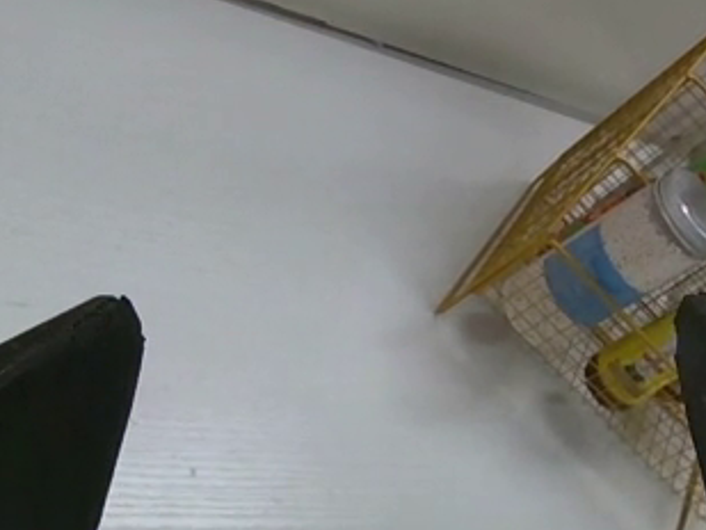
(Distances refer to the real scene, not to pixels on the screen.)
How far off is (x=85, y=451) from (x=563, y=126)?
30.91 inches

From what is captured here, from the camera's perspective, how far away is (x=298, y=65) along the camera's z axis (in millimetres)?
684

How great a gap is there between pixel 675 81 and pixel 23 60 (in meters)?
0.417

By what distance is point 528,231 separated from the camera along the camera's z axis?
623 millimetres

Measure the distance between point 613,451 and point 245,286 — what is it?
0.311 metres

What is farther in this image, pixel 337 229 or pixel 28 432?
pixel 337 229

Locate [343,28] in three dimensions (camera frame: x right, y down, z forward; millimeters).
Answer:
(-7, -202, 757)

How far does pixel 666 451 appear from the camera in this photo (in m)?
0.692

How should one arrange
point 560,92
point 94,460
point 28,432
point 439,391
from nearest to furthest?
point 28,432
point 94,460
point 439,391
point 560,92

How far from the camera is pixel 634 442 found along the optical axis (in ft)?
2.221

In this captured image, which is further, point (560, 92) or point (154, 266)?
point (560, 92)

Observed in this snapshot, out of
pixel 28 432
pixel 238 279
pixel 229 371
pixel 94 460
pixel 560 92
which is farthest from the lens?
pixel 560 92

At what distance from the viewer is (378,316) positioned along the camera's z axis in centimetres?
60.1

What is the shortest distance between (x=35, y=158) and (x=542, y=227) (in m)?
0.312

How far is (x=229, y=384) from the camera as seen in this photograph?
0.514 metres

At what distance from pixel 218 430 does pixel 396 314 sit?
164 millimetres

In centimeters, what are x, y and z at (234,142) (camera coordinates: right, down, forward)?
(-7.8, -8.3, 60.7)

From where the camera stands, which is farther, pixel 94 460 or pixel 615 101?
pixel 615 101

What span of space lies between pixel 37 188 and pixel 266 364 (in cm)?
16.1

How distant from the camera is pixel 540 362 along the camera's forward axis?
0.669 metres

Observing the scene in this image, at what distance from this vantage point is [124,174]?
1.785ft

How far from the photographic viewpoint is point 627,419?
68.5 centimetres

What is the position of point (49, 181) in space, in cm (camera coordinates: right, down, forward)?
(-16.8, -4.7, 51.5)
